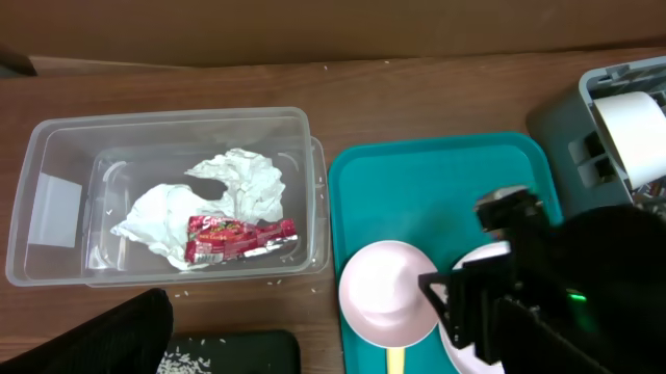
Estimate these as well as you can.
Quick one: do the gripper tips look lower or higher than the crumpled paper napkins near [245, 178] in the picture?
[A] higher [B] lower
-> B
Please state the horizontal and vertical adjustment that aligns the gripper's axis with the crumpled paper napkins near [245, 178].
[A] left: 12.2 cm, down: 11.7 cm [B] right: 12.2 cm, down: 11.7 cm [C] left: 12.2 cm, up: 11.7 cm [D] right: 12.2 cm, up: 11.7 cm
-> A
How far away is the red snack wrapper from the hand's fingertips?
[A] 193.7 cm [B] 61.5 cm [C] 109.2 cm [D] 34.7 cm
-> D
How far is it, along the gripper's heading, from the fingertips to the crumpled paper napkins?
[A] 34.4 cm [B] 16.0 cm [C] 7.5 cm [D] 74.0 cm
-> A
